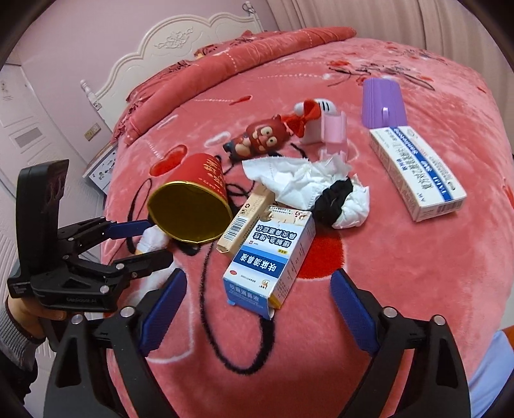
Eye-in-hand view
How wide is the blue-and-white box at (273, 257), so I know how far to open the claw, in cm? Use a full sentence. The blue-and-white box at (273, 257) is roughly 4.3 cm across.
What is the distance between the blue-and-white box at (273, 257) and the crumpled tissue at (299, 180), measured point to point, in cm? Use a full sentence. The crumpled tissue at (299, 180) lies at a distance from the blue-and-white box at (273, 257) of about 5.7 cm.
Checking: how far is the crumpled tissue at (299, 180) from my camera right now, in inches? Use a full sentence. The crumpled tissue at (299, 180) sits 5.4 in from the camera.
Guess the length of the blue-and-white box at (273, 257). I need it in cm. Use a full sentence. From one end to the other, the blue-and-white box at (273, 257) is roughly 7.8 cm.
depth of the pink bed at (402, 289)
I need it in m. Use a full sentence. The depth of the pink bed at (402, 289) is 0.099 m.
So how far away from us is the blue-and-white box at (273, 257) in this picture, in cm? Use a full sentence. The distance between the lens and the blue-and-white box at (273, 257) is 12.2 cm.
